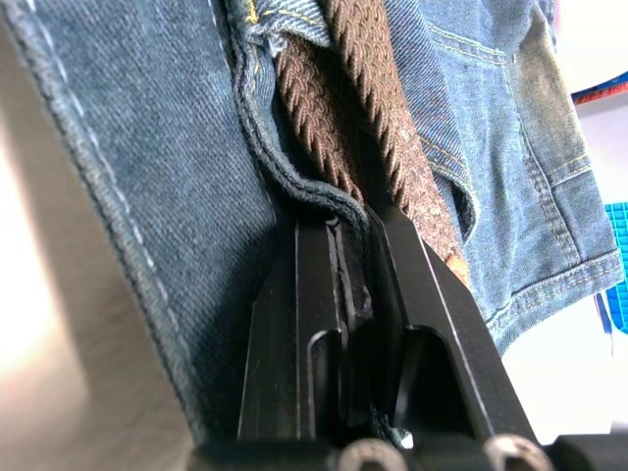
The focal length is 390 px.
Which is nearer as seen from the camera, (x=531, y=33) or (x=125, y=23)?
(x=125, y=23)

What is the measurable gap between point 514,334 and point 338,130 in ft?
0.600

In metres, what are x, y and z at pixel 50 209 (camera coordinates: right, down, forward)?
(-0.045, -0.003, 0.065)

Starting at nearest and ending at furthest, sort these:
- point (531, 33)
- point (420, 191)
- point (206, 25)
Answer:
point (206, 25) < point (420, 191) < point (531, 33)

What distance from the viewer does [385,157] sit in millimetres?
95

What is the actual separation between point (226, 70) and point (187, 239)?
0.128 feet

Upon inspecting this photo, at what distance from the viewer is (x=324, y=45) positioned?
87 millimetres

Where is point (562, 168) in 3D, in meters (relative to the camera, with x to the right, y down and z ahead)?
(0.168, -0.042, 0.261)

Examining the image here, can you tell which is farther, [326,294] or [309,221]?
[309,221]

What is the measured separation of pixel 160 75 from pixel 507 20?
0.261 meters

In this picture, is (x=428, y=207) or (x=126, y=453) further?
(x=428, y=207)

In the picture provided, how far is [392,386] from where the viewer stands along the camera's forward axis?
0.064 m

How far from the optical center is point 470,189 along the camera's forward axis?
13.9cm

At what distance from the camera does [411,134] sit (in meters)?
0.110

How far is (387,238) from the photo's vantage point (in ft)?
0.247

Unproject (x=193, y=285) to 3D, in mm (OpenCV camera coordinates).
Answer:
(-23, 10, 72)

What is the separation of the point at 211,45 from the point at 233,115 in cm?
1.5

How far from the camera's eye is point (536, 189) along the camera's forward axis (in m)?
0.253

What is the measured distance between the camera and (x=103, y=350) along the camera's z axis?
2.65 inches

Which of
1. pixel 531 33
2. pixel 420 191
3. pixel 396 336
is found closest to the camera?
pixel 396 336

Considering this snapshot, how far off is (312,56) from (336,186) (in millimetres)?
33

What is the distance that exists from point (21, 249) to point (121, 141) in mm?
24

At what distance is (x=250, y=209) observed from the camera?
8.4cm
